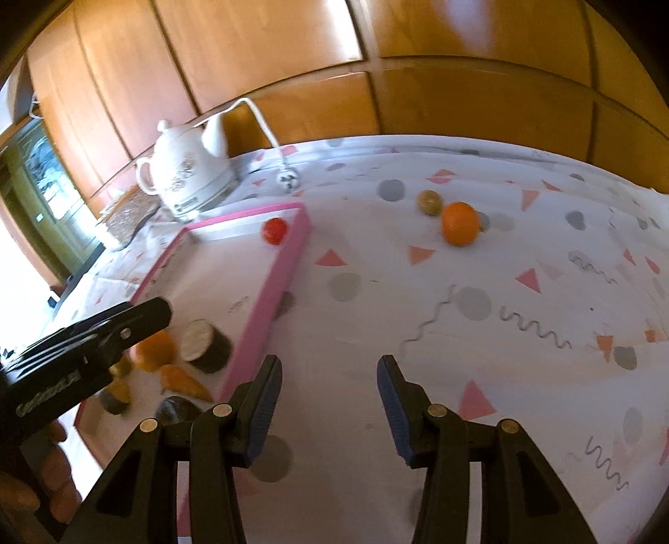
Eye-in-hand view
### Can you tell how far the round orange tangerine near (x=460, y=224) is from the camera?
0.194 metres.

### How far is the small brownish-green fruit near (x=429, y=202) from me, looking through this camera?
0.233 metres.

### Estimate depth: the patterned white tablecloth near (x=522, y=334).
0.141 metres.

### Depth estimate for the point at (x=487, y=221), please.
0.218 metres.

